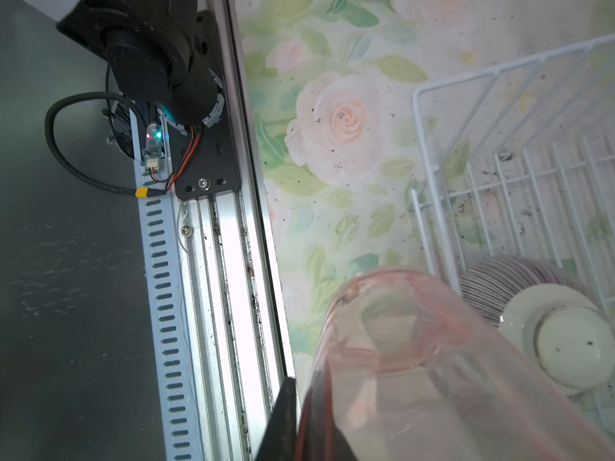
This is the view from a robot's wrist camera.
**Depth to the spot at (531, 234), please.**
Estimated at 25.1 centimetres.

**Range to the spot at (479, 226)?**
I'd say 25.6 centimetres.

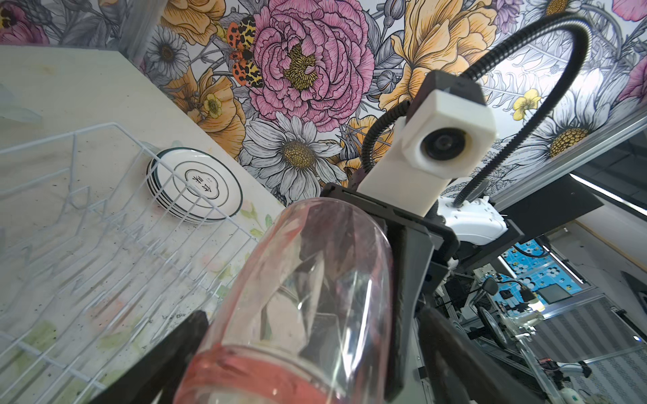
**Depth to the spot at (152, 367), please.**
Estimated at 6.6 centimetres.

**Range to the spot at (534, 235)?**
I'd say 70.0 centimetres.

